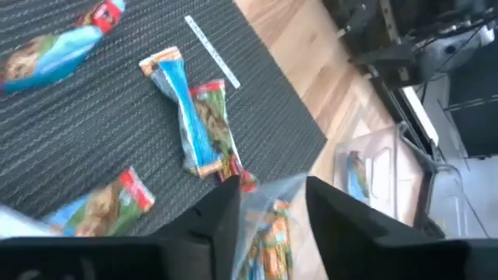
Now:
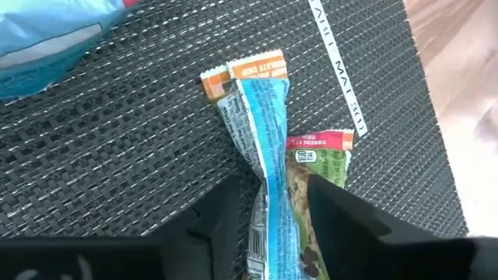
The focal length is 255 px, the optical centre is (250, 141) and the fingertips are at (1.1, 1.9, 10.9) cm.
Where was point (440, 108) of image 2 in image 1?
[286, 70]
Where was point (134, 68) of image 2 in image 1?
[106, 64]
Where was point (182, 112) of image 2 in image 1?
[133, 83]
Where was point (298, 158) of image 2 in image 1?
[198, 98]
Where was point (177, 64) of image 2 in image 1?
[127, 60]
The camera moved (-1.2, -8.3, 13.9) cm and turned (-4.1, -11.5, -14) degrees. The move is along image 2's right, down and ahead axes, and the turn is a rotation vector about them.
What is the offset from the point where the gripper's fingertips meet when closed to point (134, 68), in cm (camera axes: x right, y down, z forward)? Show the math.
In image 1: (106, 64)
Lens distortion: small
With the camera's turn undone = (106, 64) rotated by (4.1, 11.5, 14) degrees = (187, 26)
Parallax in x = 187 - 134 = 53 px
Pixels from centre = 187 - 250 = -63 px
Depth = (focal length × move right - pixels from centre × move ahead) / parallax = (255 × (-1.2) - (-63) × 13.9) / 53 = (-306 - (-875.7)) / 53 = 569.7 / 53 = 10.7 cm
Right of the camera = (x - centre x) × depth / focal length = (134 - 250) × 10.7 / 255 = -4.9 cm
Down from the camera = (y - centre y) × depth / focal length = (68 - 141) × 10.7 / 255 = -3.1 cm
Offset = (right, down, depth) - fingertips = (-4.9, -3.1, 10.7) - (1.1, 1.9, 10.9) = (-6.0, -5.0, -0.2) cm
Between the fingers? no
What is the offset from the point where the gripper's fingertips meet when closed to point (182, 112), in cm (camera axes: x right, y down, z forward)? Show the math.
In image 1: (133, 83)
Lens distortion: small
With the camera's turn undone = (133, 83) rotated by (4.1, 11.5, 14) degrees = (207, 48)
Parallax in y = 48 - 112 = -64 px
Pixels from centre = 48 - 141 = -93 px
Depth = (focal length × move down - pixels from centre × move ahead) / parallax = (255 × (-8.3) - (-93) × 13.9) / (-64) = (-2116.5 - (-1292.7)) / (-64) = -823.8 / (-64) = 12.9 cm
Right of the camera = (x - centre x) × depth / focal length = (182 - 250) × 12.9 / 255 = -3.4 cm
Down from the camera = (y - centre y) × depth / focal length = (112 - 141) × 12.9 / 255 = -1.5 cm
Offset = (right, down, depth) - fingertips = (-3.4, -1.5, 12.9) - (1.1, 1.9, 10.9) = (-4.5, -3.4, 2.0) cm
Between the fingers? no
